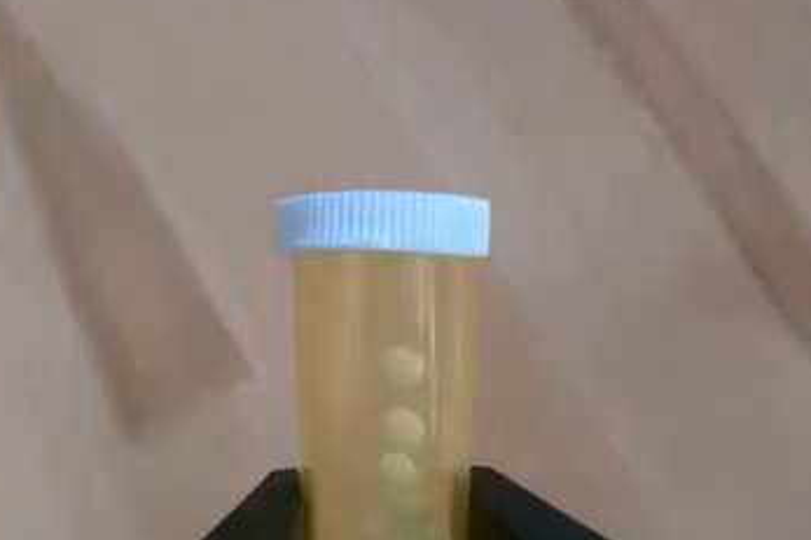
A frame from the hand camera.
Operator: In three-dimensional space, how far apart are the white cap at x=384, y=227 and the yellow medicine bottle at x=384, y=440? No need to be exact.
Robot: 1 inch
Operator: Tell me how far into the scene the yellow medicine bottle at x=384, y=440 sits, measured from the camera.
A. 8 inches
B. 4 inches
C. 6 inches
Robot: B.
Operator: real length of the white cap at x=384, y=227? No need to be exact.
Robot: 1 inch
